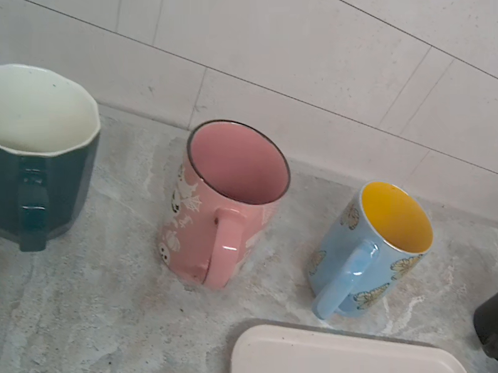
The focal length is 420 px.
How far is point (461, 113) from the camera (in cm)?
58.1
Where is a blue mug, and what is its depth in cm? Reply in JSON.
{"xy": [377, 240], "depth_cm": 36.5}
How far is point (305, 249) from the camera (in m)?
0.478
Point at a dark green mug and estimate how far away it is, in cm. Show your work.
Position in the image: (26, 115)
Opposite edges: (18, 64), (42, 249)
Span in the image = sqrt((42 - 18)^2 + (249 - 64)^2) = 187 px
True span: about 12.9 cm
Distance = focal length * true span / span in the image = 420 * 12.9 / 187 = 29.0 cm
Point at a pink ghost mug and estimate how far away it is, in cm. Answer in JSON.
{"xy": [235, 178], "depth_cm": 38.6}
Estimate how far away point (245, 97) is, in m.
0.520
